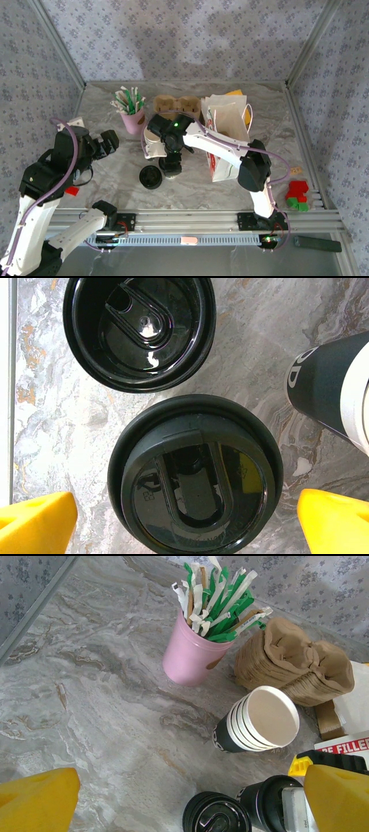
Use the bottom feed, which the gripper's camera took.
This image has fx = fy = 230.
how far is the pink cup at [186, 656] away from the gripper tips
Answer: 31.8 cm.
